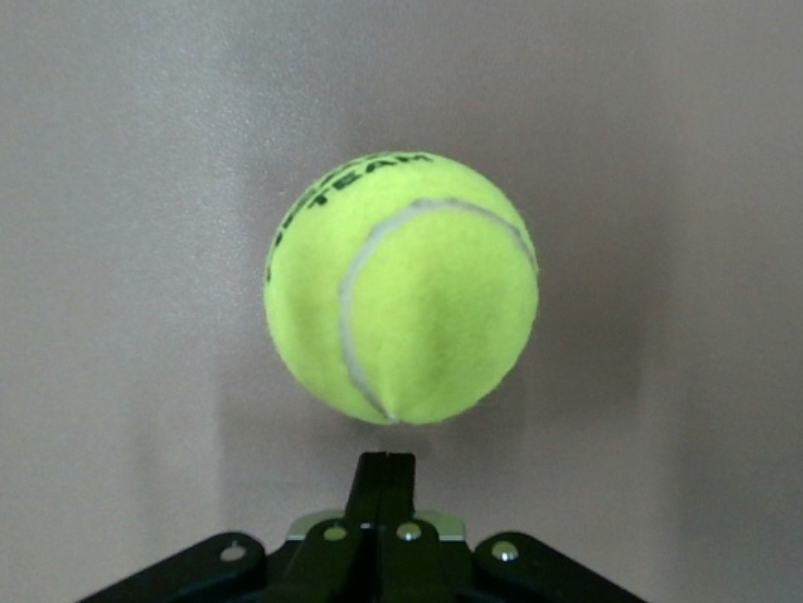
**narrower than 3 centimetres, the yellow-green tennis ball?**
No.

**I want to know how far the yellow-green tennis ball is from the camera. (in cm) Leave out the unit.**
11.3

